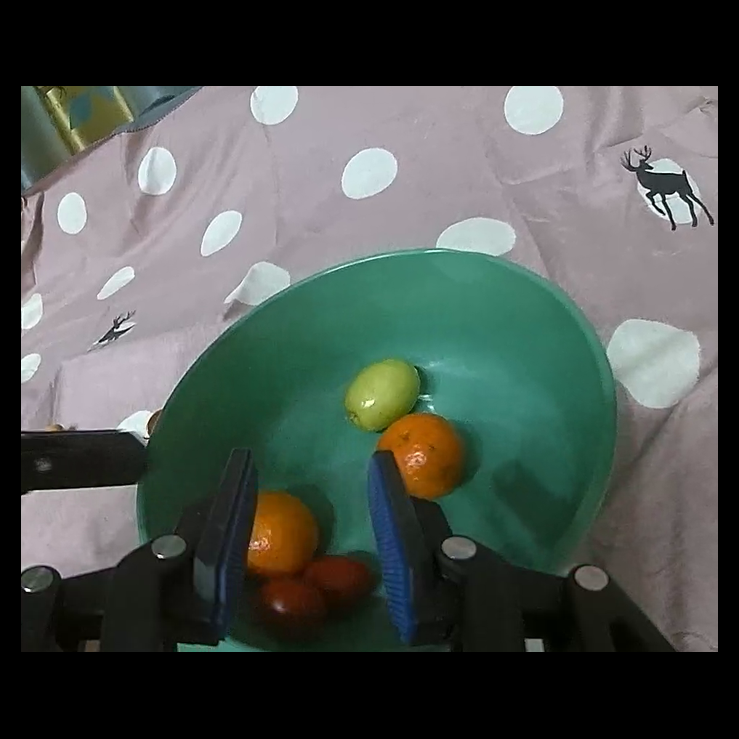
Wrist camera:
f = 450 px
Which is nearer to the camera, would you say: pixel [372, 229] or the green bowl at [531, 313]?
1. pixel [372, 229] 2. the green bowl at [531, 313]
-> 2
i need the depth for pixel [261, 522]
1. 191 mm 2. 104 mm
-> 1
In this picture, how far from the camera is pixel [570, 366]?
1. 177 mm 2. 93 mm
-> 1
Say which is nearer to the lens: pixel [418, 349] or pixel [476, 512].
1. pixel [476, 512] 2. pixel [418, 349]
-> 1
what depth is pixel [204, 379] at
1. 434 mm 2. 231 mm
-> 2
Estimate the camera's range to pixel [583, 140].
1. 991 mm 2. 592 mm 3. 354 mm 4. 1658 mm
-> 3
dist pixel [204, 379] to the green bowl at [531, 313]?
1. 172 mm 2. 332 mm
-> 1
